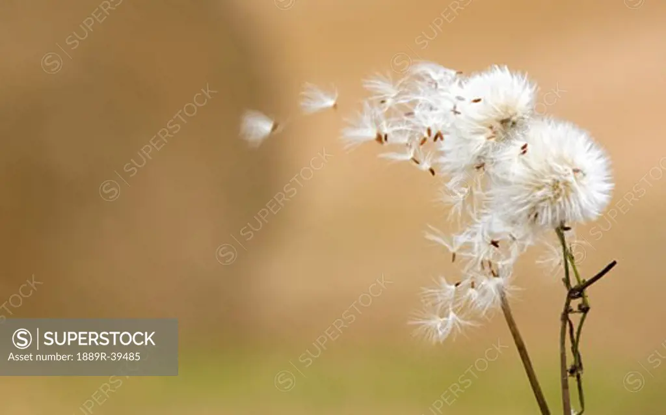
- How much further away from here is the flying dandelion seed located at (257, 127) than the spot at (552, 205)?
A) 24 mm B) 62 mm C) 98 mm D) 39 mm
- D
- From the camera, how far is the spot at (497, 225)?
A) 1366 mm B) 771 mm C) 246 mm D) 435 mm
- C
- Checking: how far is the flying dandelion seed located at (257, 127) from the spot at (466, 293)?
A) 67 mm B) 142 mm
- A
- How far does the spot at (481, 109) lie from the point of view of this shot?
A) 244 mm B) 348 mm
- A
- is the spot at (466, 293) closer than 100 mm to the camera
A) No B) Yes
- A
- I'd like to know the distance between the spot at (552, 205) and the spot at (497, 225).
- 14 mm
